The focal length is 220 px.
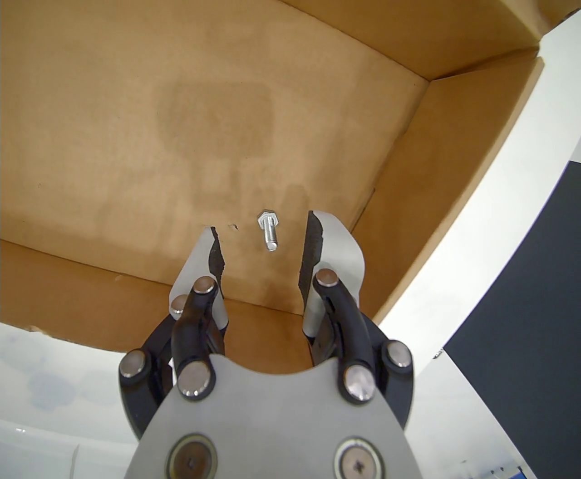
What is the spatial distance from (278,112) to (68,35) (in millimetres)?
122

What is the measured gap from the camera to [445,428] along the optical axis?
208.6 cm

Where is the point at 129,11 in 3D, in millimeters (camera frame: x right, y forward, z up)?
(-78, 103, 117)

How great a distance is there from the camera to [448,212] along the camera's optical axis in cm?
9.4

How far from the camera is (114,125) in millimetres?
127

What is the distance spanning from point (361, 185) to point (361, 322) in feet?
0.348

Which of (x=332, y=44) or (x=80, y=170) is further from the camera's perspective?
(x=80, y=170)

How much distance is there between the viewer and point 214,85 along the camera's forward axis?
122 millimetres

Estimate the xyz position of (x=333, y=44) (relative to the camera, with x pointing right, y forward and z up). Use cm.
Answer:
(3.1, 11.6, 10.6)

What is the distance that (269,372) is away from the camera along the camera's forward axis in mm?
145

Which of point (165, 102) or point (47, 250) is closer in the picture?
point (165, 102)

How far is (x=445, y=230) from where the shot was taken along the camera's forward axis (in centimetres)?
9.7

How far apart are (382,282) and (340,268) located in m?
0.043

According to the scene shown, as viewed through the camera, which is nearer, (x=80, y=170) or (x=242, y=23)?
(x=242, y=23)

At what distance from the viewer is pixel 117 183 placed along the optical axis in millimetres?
143

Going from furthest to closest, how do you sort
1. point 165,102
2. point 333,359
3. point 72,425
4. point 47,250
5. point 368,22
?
point 72,425 → point 47,250 → point 165,102 → point 368,22 → point 333,359

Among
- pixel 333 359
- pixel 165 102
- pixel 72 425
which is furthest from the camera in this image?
pixel 72 425

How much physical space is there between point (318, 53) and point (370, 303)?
0.146 m

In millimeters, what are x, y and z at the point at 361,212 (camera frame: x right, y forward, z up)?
(61, 161, 16)

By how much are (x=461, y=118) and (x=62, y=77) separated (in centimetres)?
21.6

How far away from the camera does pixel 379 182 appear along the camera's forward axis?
149 mm

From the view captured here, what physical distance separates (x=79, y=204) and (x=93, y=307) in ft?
0.233

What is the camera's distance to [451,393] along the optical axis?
1817 mm
